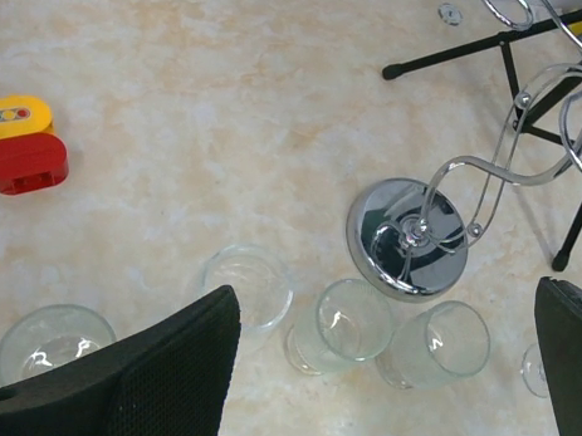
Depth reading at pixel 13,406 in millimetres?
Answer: Around 75 mm.
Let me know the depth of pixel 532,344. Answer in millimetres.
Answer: Around 600 mm.
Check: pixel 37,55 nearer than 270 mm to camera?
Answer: No.
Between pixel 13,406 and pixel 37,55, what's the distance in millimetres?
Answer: Around 581 mm.
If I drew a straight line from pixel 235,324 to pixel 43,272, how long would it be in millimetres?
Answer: Around 405 mm.
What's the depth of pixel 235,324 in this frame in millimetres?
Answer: Around 147 mm.
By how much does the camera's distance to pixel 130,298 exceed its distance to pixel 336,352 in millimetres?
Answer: Around 92 mm.
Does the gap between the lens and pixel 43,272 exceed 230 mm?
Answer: Yes.
